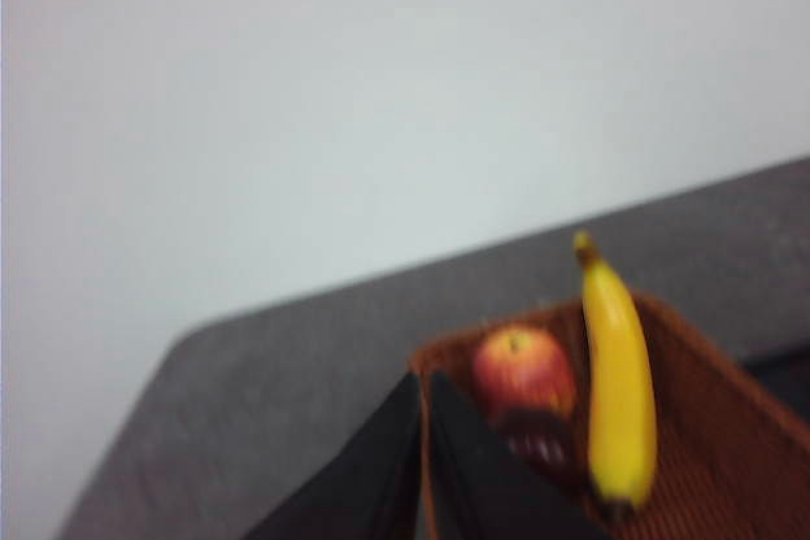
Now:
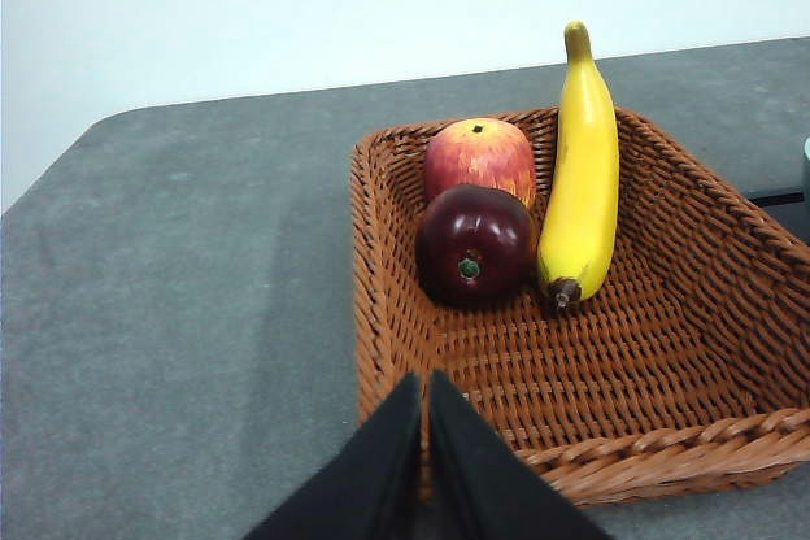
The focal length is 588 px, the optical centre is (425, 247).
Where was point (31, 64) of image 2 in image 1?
[116, 300]
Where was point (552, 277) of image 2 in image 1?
[604, 492]
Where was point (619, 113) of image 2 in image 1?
[639, 300]
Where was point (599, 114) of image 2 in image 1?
[619, 311]
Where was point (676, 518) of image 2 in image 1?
out of view
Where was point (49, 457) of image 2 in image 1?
out of view
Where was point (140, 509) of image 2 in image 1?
out of view
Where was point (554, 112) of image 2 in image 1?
[579, 308]
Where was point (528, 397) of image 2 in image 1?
out of view
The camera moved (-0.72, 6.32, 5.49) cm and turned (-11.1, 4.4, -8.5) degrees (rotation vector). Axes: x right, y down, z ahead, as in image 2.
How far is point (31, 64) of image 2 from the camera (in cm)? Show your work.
Same point in image 1: (116, 300)
Lens distortion: small
With the camera's turn undone = (116, 300) rotated by (11.1, -4.4, 8.5) degrees = (57, 133)
Shift in y = 133 - 64 = 69 px
Pixels from centre = 133 - 247 = -114 px
Depth = (focal length · move down - pixels from centre · move ahead) / shift = (588 · 6.32 - (-114) · 5.49) / 69 = (3716.16 - (-625.86)) / 69 = 4342.02 / 69 = 62.9 cm
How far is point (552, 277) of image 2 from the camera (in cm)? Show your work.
Same point in image 1: (604, 492)
Lens distortion: small
With the camera's turn undone = (604, 492) rotated by (11.1, -4.4, 8.5) degrees = (520, 382)
Shift in y = 382 - 277 = 105 px
Pixels from centre = 382 - 247 = 135 px
Depth = (focal length · move down - pixels from centre · move ahead) / shift = (588 · 6.32 - 135 · 5.49) / 105 = (3716.16 - 741.15) / 105 = 2975.01 / 105 = 28.3 cm
